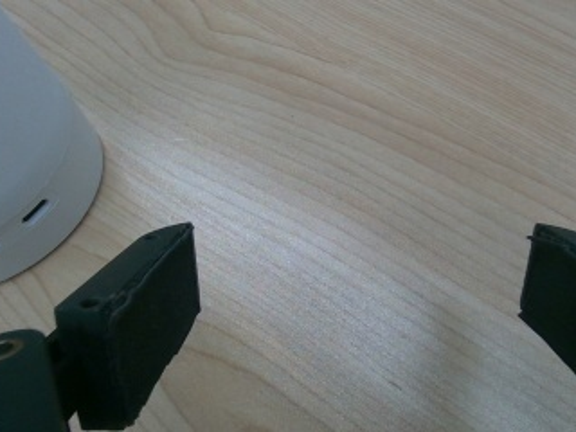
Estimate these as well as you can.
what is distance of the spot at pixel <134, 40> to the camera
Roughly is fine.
Approximately 19 cm.
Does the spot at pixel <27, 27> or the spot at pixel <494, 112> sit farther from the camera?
That's the spot at pixel <27, 27>.
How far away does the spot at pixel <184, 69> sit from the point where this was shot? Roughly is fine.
I'd say 18 cm.
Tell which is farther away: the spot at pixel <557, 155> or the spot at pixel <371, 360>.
The spot at pixel <557, 155>, I'd say.
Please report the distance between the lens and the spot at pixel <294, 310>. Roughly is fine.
Depth: 12 cm.
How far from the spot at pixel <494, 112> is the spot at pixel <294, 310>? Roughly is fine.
Just about 12 cm.
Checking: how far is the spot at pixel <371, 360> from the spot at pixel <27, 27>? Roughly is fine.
Estimated: 21 cm.
